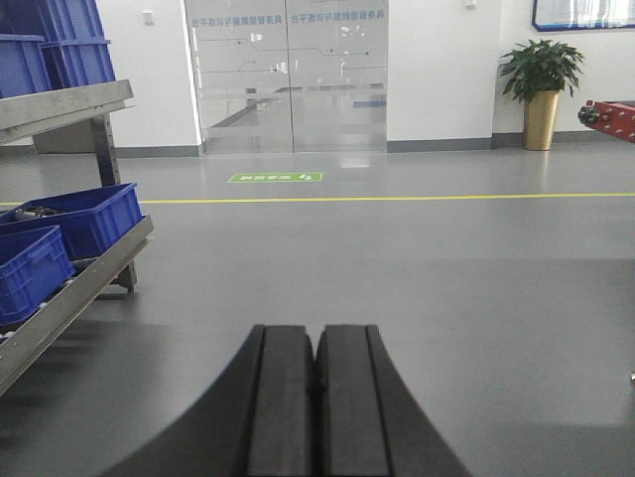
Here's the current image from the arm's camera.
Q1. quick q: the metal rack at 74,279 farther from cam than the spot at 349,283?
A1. no

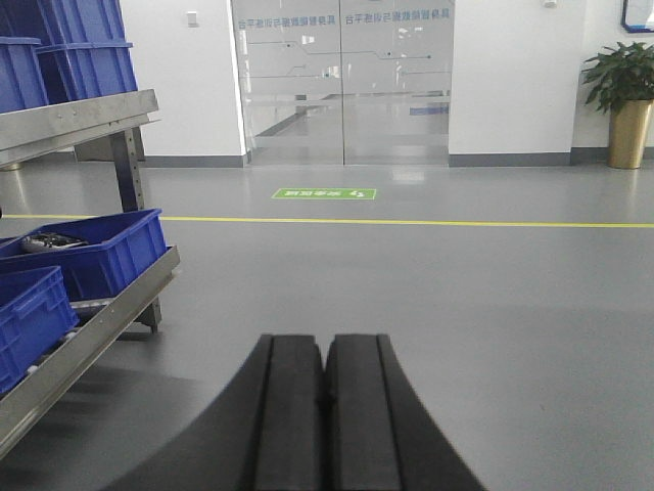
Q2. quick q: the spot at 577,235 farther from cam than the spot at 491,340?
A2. yes

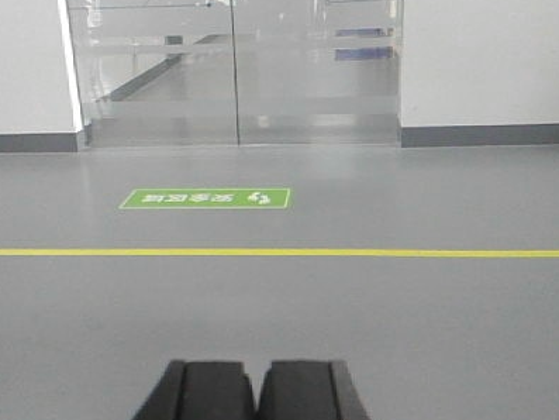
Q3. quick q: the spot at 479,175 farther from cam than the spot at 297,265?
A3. yes

